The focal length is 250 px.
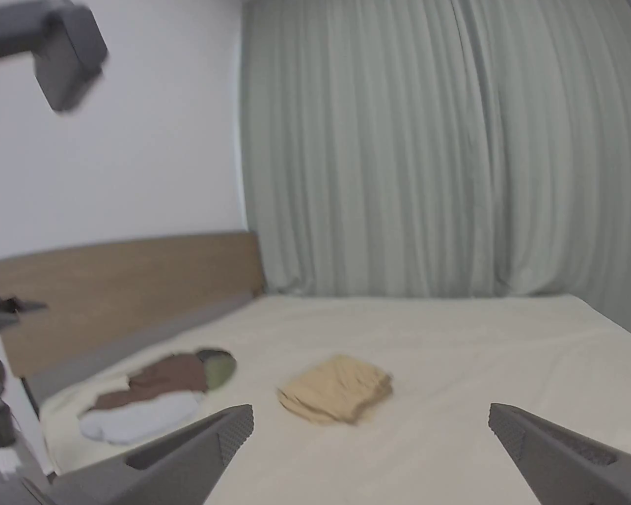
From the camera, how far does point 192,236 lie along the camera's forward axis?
1.38 metres

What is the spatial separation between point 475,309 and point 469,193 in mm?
625

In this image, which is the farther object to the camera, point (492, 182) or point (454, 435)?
point (492, 182)

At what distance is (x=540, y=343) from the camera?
59.5cm

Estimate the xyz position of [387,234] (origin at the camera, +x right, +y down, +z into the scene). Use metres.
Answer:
(0.407, -0.107, 1.415)

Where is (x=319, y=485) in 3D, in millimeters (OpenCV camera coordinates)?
(-13, 384, 327)

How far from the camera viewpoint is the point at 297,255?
1711 millimetres

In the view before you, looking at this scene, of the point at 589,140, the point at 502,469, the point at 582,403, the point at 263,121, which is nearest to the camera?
the point at 502,469

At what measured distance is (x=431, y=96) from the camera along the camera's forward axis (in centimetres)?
120.5

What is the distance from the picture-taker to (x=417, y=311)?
3.672 ft

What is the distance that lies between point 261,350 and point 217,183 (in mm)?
1157

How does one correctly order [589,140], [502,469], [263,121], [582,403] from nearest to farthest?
[502,469], [582,403], [589,140], [263,121]

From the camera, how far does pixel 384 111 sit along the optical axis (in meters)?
1.35

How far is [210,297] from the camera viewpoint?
142.8 cm

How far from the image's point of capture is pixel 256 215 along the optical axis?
1.75m

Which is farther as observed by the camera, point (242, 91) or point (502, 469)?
point (242, 91)

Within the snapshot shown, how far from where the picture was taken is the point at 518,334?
0.69 m

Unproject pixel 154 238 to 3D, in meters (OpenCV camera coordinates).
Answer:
(-0.782, -0.077, 1.176)

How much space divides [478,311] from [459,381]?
1.972ft

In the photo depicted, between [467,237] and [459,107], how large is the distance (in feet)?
2.39

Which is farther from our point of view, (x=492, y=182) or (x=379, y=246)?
(x=379, y=246)

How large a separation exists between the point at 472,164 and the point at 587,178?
25.42 inches

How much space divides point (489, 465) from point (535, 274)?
1.19 metres
